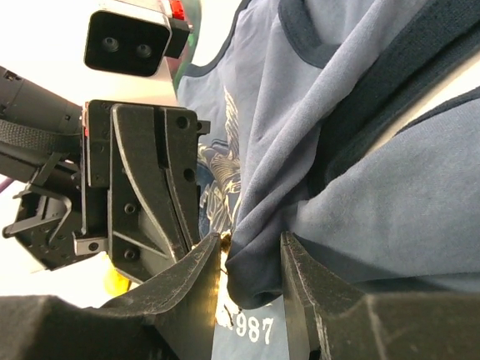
Q: What's the distance from my viewpoint to the clothing located at <270, 254> (millimeters)? Return JSON.
A: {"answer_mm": 148}
Q: Lateral shift needed to align the end effector with the clothing located at <270, 254> (millimeters)? Return JSON. Count right as positive.
A: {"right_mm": 9}
